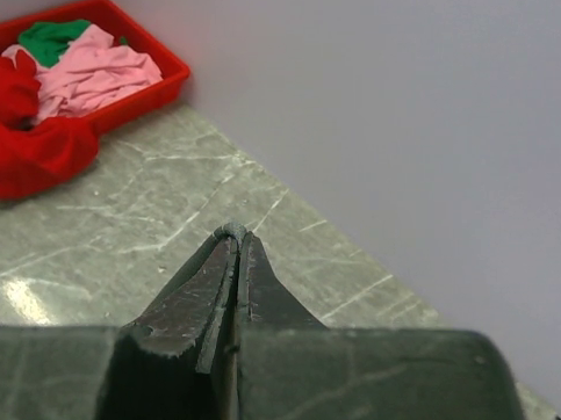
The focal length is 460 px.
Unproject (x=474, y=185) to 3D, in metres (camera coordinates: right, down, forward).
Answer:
(0.265, -0.035, 0.637)

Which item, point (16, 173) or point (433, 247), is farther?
point (433, 247)

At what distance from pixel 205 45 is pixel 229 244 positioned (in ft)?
2.50

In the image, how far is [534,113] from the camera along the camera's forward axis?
1.767 ft

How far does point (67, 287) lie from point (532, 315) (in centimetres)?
67.8

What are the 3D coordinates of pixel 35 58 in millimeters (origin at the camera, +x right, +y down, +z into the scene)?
(-452, -279, 804)

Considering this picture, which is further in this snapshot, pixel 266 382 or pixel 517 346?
pixel 517 346

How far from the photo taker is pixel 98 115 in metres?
0.75

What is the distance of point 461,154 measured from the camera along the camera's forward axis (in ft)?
2.05

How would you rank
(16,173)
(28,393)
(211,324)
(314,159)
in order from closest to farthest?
1. (28,393)
2. (211,324)
3. (16,173)
4. (314,159)

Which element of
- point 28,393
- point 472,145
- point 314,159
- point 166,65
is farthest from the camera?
point 166,65

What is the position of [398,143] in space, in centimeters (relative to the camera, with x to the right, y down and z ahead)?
(17.3, -9.8, 67.6)

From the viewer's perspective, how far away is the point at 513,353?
2.462ft

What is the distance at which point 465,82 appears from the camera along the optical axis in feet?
1.87

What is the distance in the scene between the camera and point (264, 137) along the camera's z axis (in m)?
0.85

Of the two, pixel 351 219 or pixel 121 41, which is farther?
pixel 121 41

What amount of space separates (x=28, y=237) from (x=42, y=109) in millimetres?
221

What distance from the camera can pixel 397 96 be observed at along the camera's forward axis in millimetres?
636

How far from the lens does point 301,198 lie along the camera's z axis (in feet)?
2.83

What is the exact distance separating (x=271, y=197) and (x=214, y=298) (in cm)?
75.2

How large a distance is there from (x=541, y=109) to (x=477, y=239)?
8.55 inches

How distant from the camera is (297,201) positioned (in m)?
0.86

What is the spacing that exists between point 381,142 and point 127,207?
42.2 centimetres
